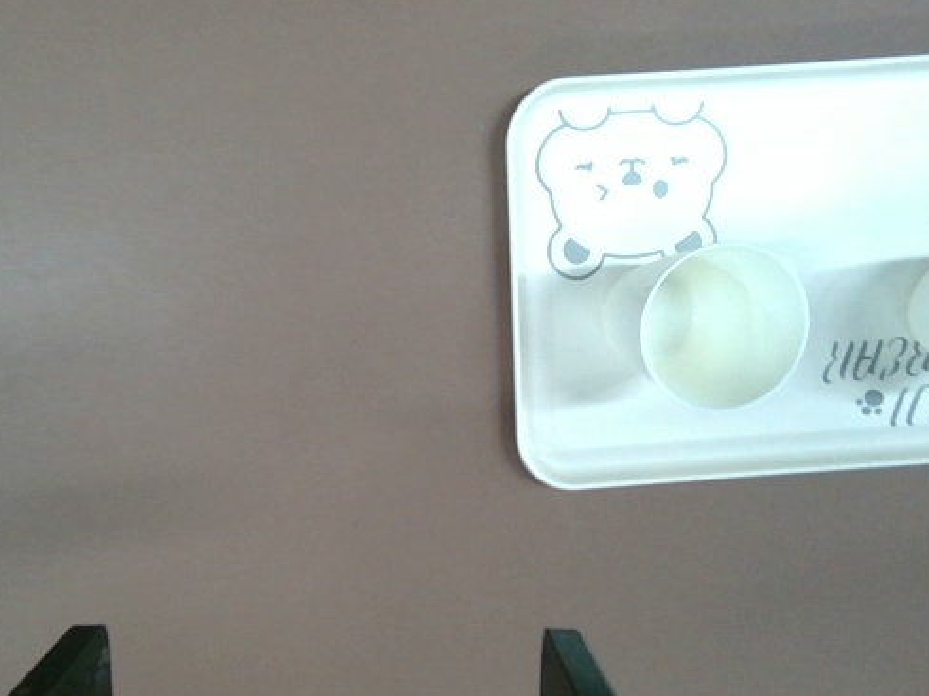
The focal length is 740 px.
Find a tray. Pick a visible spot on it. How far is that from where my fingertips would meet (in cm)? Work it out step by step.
Where the fingertips would meet: pixel (325, 667), depth ≈ 16.4 cm
Tray: pixel (829, 165), depth ≈ 39.4 cm
Ahead = object depth − fingertip depth = 39.4 − 16.4 = 23.0 cm
Right of the fingertips ≈ 25.9 cm
Down from the fingertips ≈ -18.4 cm
Distance = √(ahead² + right² + down²) = √(23.0² + 25.9² + (-18.4)²) = 39.2 cm
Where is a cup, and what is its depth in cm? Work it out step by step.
Location: (712, 320)
Edge pixels: (688, 254), (733, 406)
Apparent size = √((733 − 688)² + (406 − 254)²) = 159 px
Real size ≈ 8.7 cm
Distance = focal length × real size ÷ apparent size = 740 × 8.7 ÷ 159 = 40.5 cm
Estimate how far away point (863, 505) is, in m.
0.430
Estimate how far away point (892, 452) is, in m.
0.422
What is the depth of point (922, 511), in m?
0.430
